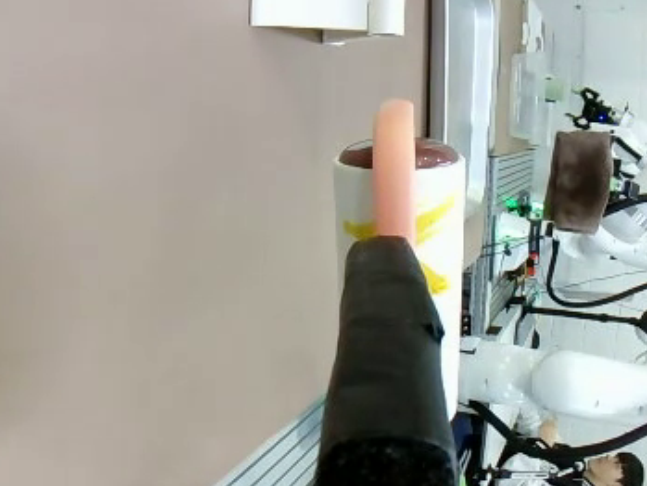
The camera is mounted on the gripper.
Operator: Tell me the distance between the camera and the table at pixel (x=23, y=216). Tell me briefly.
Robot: About 0.30 m from the camera.
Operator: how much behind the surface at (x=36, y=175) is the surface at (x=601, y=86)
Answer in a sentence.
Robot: The surface at (x=601, y=86) sits 3.26 m further back.
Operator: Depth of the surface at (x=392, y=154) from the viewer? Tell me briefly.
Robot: 0.19 m from the camera.
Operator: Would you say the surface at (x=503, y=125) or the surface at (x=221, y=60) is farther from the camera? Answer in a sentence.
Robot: That's the surface at (x=503, y=125).
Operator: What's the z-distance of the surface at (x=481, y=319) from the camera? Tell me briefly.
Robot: 2.29 m or so.
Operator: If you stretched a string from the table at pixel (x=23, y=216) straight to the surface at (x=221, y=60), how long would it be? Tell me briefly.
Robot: roughly 0.19 m
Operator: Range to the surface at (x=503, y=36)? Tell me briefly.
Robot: Maybe 2.17 m.
